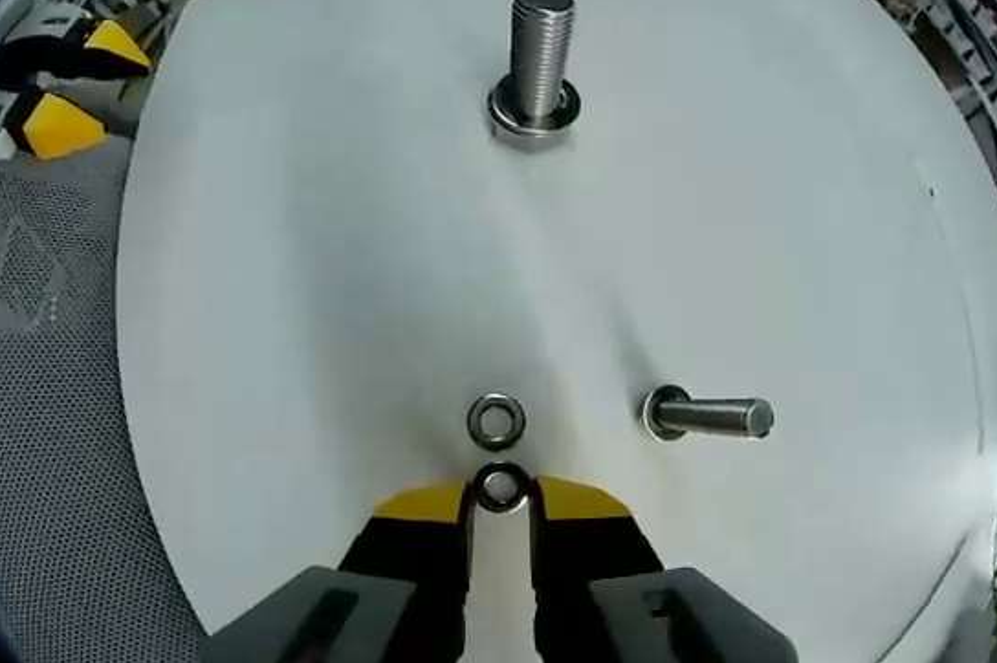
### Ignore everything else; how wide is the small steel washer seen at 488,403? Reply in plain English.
Approximately 20 millimeters.

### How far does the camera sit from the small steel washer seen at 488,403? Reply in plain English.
Around 131 millimeters.

